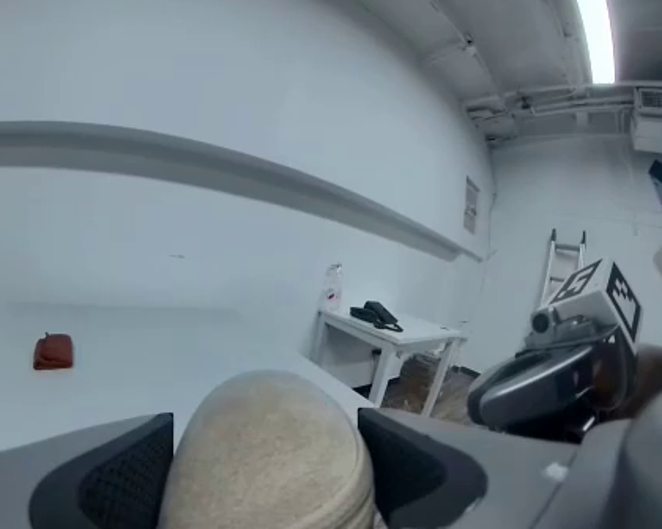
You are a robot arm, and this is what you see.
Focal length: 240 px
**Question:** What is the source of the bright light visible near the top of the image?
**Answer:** A bright, elongated ceiling light is visible near the top right.

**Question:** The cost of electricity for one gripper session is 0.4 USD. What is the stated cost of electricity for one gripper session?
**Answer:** 0.4 USD

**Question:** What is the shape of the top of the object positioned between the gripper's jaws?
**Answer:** The top of the object is rounded, like a dome.

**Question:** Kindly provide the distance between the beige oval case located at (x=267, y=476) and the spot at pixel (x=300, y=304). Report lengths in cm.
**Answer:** 133.2 centimeters

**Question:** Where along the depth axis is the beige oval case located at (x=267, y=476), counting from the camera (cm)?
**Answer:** 4.5 centimeters

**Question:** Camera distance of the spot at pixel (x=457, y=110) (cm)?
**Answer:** 237.3 centimeters

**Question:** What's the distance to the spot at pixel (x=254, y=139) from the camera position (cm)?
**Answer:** 99.5 centimeters

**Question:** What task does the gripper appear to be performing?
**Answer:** Grasping or holding a beige object

